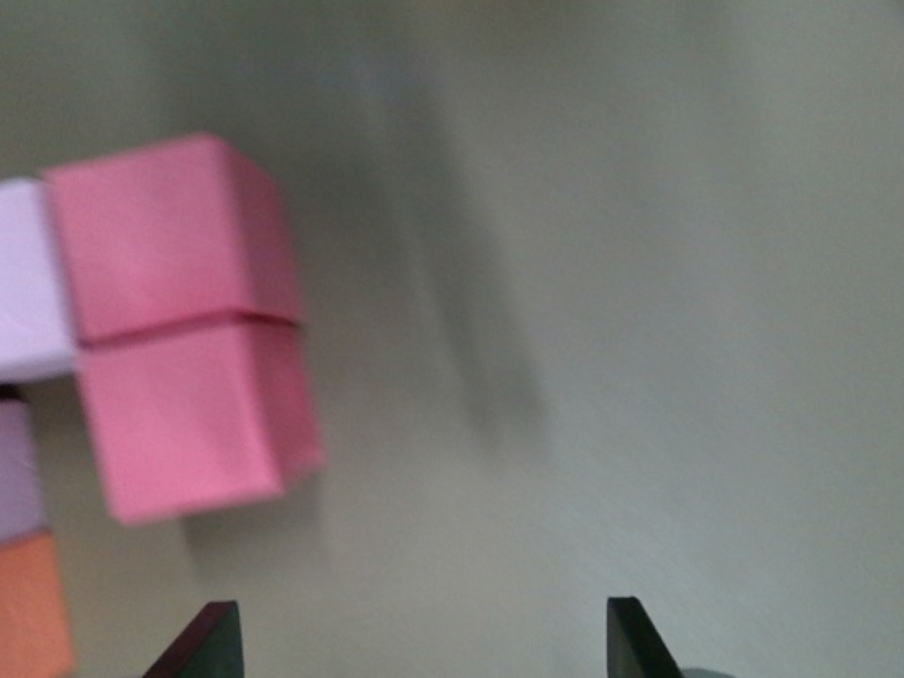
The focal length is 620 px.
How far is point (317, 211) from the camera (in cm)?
26.3
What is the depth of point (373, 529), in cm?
26.8
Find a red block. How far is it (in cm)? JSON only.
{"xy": [199, 413], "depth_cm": 20.7}
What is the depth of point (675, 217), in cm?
25.7
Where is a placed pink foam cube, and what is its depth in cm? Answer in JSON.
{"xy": [171, 225], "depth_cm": 20.5}
